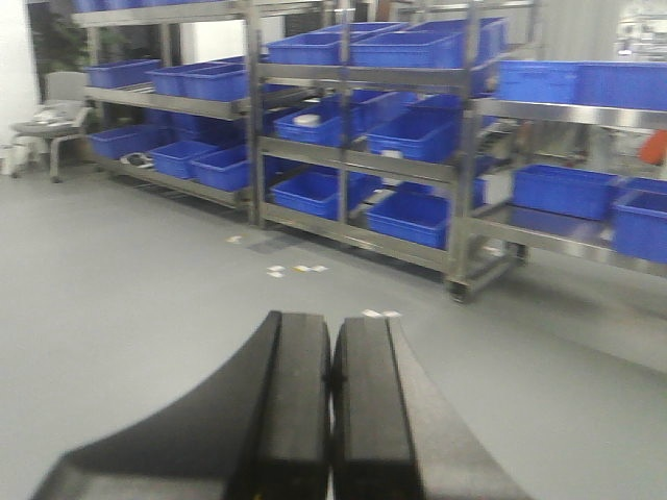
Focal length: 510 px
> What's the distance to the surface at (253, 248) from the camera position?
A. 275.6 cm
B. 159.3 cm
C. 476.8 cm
A
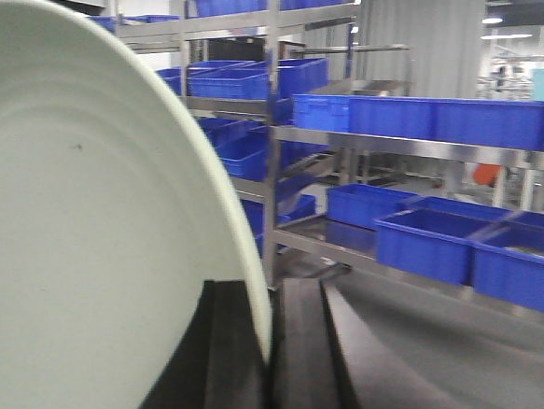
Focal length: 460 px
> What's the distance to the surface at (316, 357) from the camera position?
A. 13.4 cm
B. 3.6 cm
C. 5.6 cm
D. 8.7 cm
D
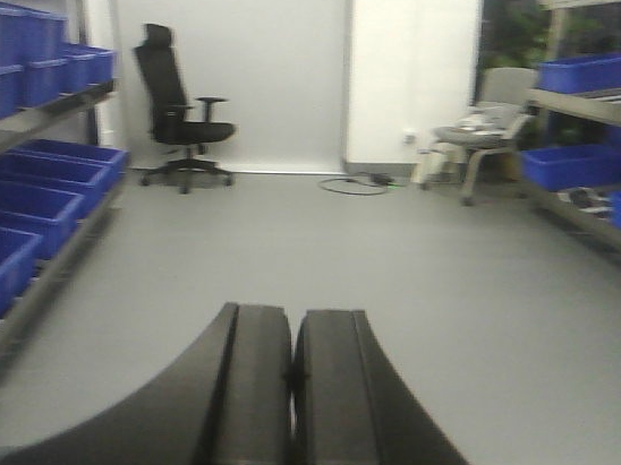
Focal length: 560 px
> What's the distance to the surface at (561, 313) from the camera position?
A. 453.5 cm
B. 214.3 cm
B
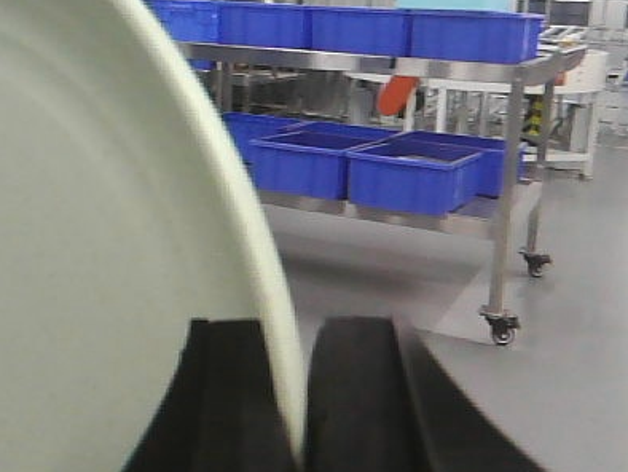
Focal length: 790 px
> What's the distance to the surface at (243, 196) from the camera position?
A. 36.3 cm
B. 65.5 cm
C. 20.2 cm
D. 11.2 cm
D
